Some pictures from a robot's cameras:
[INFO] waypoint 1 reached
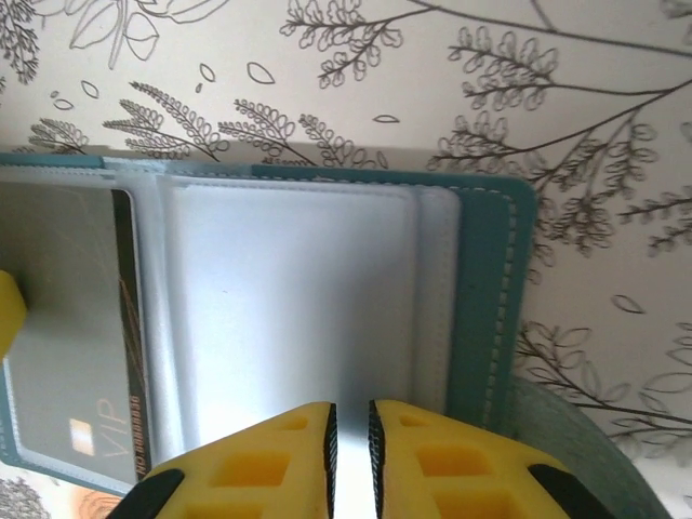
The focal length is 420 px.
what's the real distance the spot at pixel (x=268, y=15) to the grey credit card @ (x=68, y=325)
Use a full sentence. The distance from the spot at pixel (x=268, y=15) to the grey credit card @ (x=68, y=325) is 98 millimetres.
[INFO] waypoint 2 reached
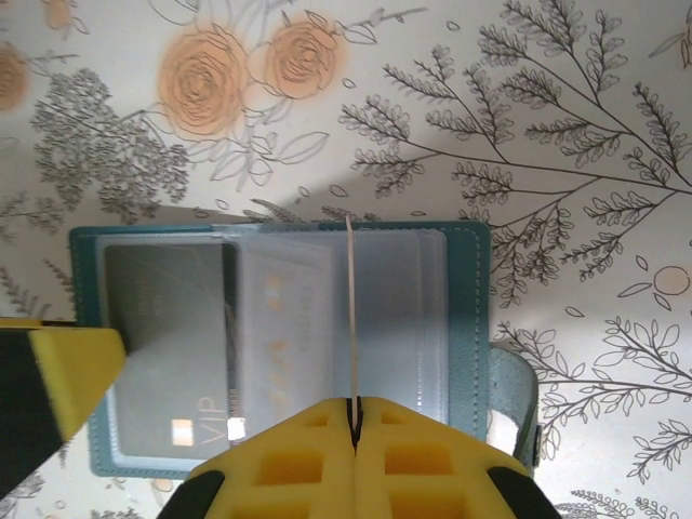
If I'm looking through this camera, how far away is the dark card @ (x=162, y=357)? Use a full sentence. The range from the camera to the dark card @ (x=162, y=357) is 163 millimetres.
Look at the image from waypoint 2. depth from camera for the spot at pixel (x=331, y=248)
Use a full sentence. The camera sees the spot at pixel (x=331, y=248) at a depth of 146 millimetres.
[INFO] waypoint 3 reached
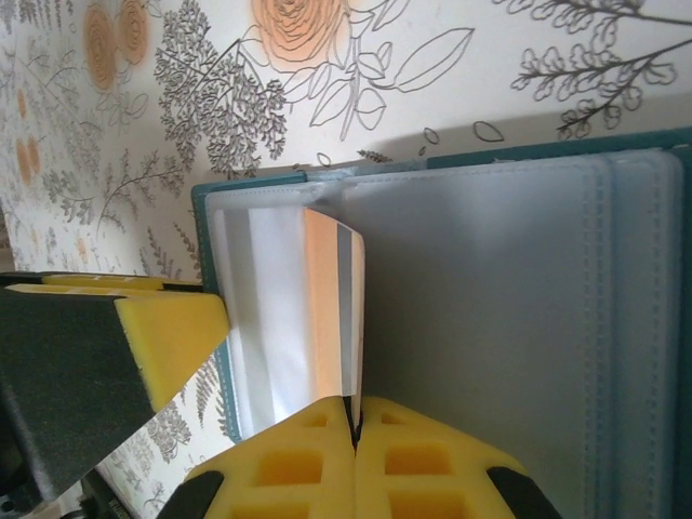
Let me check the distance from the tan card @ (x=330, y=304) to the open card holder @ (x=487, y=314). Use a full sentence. Measured in 3D, the distance from the tan card @ (x=330, y=304) to the open card holder @ (x=487, y=314) is 44 millimetres.
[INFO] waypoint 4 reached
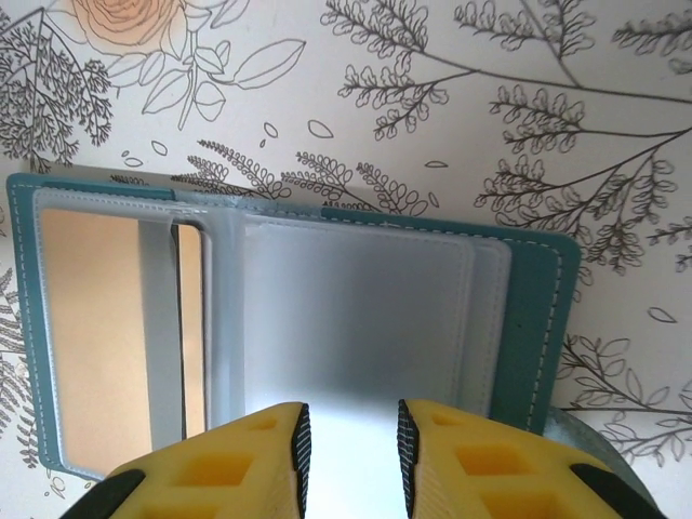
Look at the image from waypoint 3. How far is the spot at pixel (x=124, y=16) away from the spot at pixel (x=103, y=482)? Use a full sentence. As the crow flies, the spot at pixel (x=124, y=16) to the spot at pixel (x=103, y=482) is 390 millimetres.
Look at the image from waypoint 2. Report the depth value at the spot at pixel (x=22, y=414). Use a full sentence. The spot at pixel (x=22, y=414) lies at roughly 119 millimetres from the camera.
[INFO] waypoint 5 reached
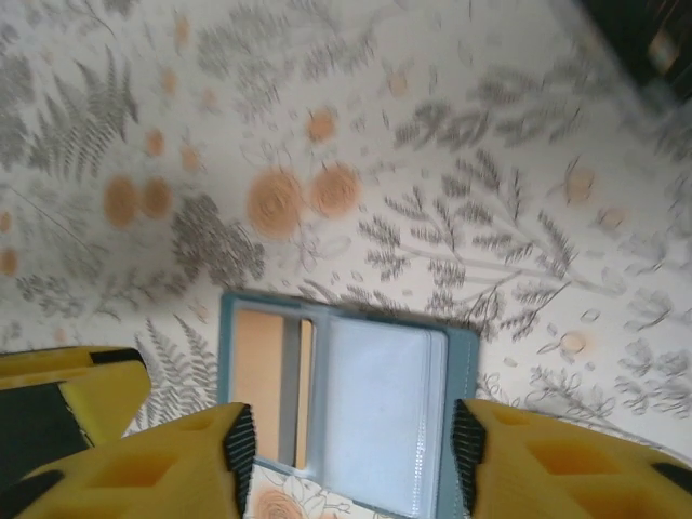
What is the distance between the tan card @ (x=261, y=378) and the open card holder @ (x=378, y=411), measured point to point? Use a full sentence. From the tan card @ (x=261, y=378) to the open card holder @ (x=378, y=411) it is 75 millimetres.
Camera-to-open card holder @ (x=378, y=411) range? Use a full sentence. The distance from the camera to the open card holder @ (x=378, y=411) is 214 millimetres.
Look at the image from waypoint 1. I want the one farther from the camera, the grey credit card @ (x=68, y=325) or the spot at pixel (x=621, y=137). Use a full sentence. Measured from the camera, the farther of the grey credit card @ (x=68, y=325) and the spot at pixel (x=621, y=137) is the grey credit card @ (x=68, y=325).
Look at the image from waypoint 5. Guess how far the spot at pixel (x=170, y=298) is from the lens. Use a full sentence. The camera sees the spot at pixel (x=170, y=298) at a depth of 299 millimetres.
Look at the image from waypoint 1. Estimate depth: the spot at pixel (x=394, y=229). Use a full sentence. The z-distance from the camera to the spot at pixel (x=394, y=229) is 86 millimetres.
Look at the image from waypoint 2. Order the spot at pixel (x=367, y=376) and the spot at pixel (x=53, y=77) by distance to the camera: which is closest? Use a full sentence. Of the spot at pixel (x=367, y=376) and the spot at pixel (x=53, y=77), the lower depth value goes to the spot at pixel (x=367, y=376).
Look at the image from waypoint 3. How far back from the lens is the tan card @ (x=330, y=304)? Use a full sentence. From the lens, the tan card @ (x=330, y=304) is about 115 millimetres away.
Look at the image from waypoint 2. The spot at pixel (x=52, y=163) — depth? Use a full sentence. In camera coordinates, the spot at pixel (x=52, y=163) has a depth of 188 millimetres.
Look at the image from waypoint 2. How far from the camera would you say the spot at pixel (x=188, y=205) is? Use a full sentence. The spot at pixel (x=188, y=205) sits 169 millimetres from the camera.
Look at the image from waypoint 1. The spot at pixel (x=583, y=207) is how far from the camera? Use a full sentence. The spot at pixel (x=583, y=207) is at a depth of 78 millimetres.
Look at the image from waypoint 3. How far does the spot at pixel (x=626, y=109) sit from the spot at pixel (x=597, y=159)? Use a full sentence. The spot at pixel (x=597, y=159) and the spot at pixel (x=626, y=109) are 9 millimetres apart.
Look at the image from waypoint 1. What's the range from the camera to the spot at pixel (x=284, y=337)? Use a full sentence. From the lens, the spot at pixel (x=284, y=337) is about 99 millimetres away.
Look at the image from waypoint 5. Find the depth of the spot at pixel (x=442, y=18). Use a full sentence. As far as I can tell, the spot at pixel (x=442, y=18) is 204 millimetres from the camera.
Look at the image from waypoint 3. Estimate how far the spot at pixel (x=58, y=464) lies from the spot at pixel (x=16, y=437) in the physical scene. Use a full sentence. The Euclidean distance from the spot at pixel (x=16, y=437) to the spot at pixel (x=58, y=464) measures 13 millimetres.
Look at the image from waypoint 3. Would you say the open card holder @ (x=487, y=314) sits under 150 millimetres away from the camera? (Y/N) Y
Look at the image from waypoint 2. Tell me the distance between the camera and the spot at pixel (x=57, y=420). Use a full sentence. From where the picture was taken, the spot at pixel (x=57, y=420) is about 125 millimetres away.
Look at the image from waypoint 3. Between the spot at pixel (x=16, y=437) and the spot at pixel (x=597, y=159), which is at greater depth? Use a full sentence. Of the spot at pixel (x=16, y=437) and the spot at pixel (x=597, y=159), the one sitting further away is the spot at pixel (x=16, y=437).
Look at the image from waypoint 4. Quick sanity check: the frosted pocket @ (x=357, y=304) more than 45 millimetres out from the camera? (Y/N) Y
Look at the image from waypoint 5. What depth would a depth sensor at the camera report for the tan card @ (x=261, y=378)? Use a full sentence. Looking through the camera, the tan card @ (x=261, y=378) is about 248 millimetres away.
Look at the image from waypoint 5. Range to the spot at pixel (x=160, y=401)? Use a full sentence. The distance from the camera to the spot at pixel (x=160, y=401) comes out to 307 millimetres.
